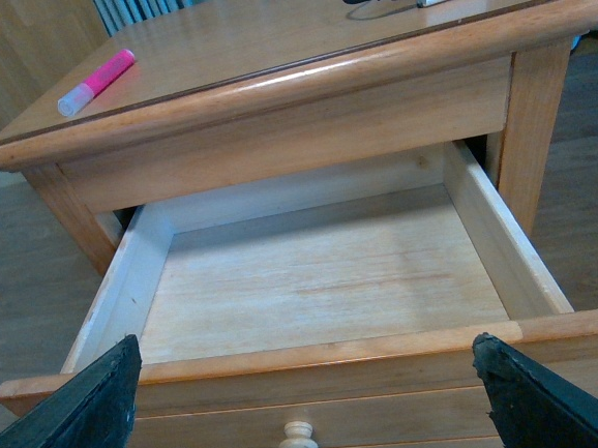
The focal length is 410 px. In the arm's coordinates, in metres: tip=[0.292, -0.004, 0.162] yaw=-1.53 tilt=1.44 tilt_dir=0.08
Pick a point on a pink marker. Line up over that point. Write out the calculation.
Pink marker: pixel (97, 82)
Where the gripper would land: below the image
Offset right in the image ~ -0.165 m
Offset up in the image ~ 0.323 m
Image right, in the arm's axes = (cos(yaw), sin(yaw)) = (cos(-1.53), sin(-1.53)) = (0.041, -0.999)
Image up, in the arm's axes = (-sin(yaw), cos(yaw)) = (0.999, 0.041)
Move = offset right * image right + offset up * image up = -0.165 * (0.041, -0.999) + 0.323 * (0.999, 0.041) = (0.316, 0.178) m
Target = tip + move = (0.292, -0.004) + (0.316, 0.178) = (0.608, 0.174) m
Length of the move = sqrt(0.316**2 + 0.178**2) = 0.363 m
Lined up to begin with (within 0.02 m)? 0.363 >= 0.02, so no
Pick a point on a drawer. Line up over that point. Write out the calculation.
Drawer: pixel (321, 297)
Where the gripper would land: below the image
Offset right in the image ~ -0.013 m
Offset up in the image ~ 0.219 m
Image right, in the arm's axes = (cos(yaw), sin(yaw)) = (cos(-1.53), sin(-1.53)) = (0.041, -0.999)
Image up, in the arm's axes = (-sin(yaw), cos(yaw)) = (0.999, 0.041)
Move = offset right * image right + offset up * image up = -0.013 * (0.041, -0.999) + 0.219 * (0.999, 0.041) = (0.218, 0.022) m
Target = tip + move = (0.292, -0.004) + (0.218, 0.022) = (0.510, 0.018) m
Length of the move = sqrt(0.218**2 + 0.022**2) = 0.219 m
Lined up to begin with (within 0.02 m)? 0.219 >= 0.02, so no
